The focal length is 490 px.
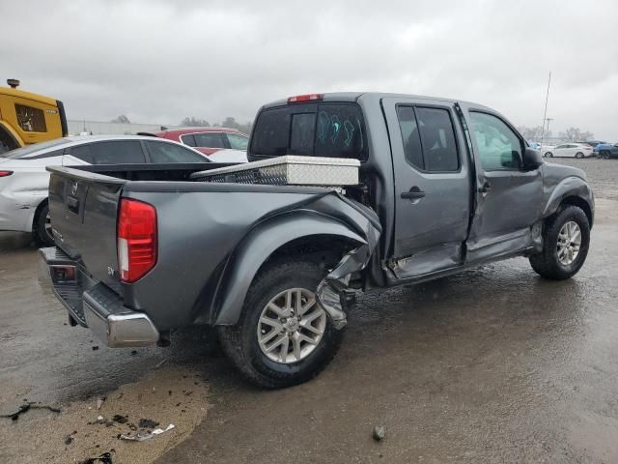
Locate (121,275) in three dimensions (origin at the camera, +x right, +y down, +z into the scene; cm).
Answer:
(-98, 22, 254)

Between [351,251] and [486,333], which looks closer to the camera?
[351,251]

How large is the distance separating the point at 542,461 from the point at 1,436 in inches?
111

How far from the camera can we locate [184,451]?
2498 millimetres

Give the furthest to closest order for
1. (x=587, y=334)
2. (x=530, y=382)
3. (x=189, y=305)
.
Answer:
(x=587, y=334) > (x=530, y=382) > (x=189, y=305)

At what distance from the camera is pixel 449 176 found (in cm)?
392

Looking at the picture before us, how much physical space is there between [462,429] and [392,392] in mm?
503

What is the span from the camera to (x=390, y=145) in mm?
3574

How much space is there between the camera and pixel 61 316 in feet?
14.0

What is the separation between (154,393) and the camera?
3.05 meters

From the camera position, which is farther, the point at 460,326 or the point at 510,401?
the point at 460,326

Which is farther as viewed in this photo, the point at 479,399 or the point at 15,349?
the point at 15,349

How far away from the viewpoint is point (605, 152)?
1540 inches

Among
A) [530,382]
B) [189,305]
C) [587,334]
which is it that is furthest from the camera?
[587,334]

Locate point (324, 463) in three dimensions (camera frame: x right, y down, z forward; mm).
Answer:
(79, 1144, 2412)

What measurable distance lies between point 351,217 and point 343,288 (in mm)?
475

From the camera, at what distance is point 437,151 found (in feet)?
12.9

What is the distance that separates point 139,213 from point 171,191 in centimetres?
19

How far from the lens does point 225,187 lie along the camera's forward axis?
269 centimetres

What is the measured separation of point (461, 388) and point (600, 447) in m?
0.80

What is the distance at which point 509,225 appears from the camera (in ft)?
15.1

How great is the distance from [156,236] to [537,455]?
223 cm

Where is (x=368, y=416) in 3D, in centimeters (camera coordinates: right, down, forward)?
(34, 106, 281)
